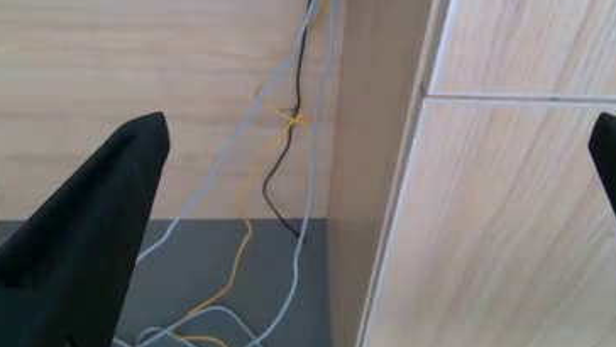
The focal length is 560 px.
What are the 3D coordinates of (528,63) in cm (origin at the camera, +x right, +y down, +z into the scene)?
(15.9, -7.8, 39.1)

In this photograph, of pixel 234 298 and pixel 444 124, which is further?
pixel 234 298

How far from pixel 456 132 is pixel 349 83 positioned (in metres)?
0.36

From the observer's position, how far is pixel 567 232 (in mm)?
539

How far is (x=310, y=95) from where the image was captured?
96.2cm

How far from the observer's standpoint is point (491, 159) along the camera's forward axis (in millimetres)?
469

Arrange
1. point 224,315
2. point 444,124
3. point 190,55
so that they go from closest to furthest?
point 444,124 < point 190,55 < point 224,315

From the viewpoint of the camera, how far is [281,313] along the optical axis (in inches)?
43.32

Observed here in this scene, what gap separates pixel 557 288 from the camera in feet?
1.99

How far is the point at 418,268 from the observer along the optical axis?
1.853ft

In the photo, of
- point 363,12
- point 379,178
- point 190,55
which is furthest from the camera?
point 190,55

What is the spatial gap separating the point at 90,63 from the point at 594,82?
78.1cm

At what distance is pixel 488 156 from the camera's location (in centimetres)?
46.7

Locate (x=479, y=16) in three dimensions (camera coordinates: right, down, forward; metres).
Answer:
(0.113, -0.103, 0.358)

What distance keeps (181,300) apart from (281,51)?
534 mm

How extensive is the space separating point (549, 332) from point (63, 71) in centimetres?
83.0

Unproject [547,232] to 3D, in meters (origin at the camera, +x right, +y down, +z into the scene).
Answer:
(0.235, 0.059, 0.538)

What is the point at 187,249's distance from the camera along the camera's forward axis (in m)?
1.18

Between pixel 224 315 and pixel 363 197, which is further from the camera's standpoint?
pixel 224 315

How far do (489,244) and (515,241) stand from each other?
2.5 cm

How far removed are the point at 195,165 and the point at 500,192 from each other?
731 mm

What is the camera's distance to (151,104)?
1.00 m

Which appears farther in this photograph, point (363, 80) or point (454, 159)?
point (363, 80)
